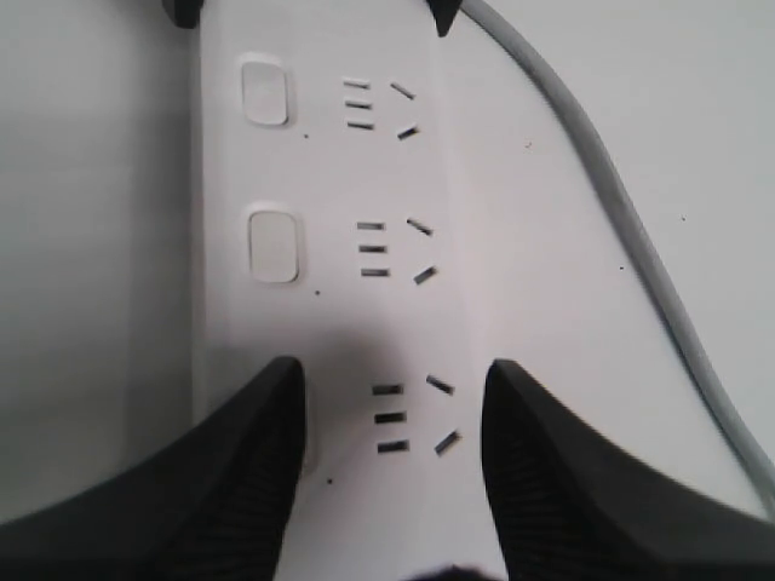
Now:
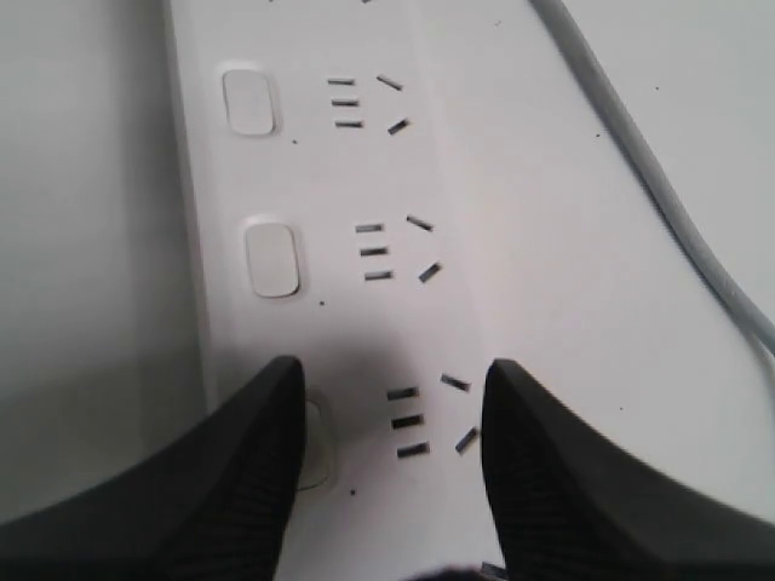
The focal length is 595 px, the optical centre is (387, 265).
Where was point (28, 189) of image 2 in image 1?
[31, 321]
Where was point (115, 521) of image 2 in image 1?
on the gripper
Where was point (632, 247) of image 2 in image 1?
[650, 392]
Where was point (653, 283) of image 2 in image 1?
[669, 432]
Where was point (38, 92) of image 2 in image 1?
[53, 214]
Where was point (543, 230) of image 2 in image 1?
[561, 372]
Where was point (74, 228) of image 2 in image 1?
[75, 366]
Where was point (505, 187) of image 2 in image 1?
[525, 323]
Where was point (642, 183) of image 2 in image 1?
[662, 321]
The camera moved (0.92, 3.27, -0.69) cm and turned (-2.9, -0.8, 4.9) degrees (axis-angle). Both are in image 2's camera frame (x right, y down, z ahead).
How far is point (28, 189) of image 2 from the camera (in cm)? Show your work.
In image 1: (31, 321)
Lens distortion: small
Without the rotation = (31, 321) rotated by (2.9, 0.8, -4.9) degrees = (49, 320)
Disparity in y = 320 - 189 = 131 px
Pixels from centre = 320 - 265 = 55 px
Depth = (focal length × move down - pixels from centre × move ahead) / disparity = (595 × 3.27 - 55 × (-0.69)) / 131 = (1945.65 - (-37.95)) / 131 = 1983.6 / 131 = 15.1 cm
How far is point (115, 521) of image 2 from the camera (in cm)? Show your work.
In image 1: it moves with the camera, so can't triangulate
Estimated depth ≈ 6.0 cm
